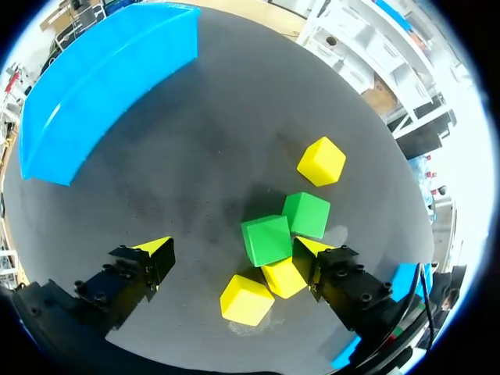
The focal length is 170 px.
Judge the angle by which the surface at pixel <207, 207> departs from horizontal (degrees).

0

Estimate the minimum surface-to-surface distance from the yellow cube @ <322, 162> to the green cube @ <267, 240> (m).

0.05

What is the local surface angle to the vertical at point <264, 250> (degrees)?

89

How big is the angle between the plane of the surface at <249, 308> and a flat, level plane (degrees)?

1

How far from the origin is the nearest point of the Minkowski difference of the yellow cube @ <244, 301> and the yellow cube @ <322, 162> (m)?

0.10

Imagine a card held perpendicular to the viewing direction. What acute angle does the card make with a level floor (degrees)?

14

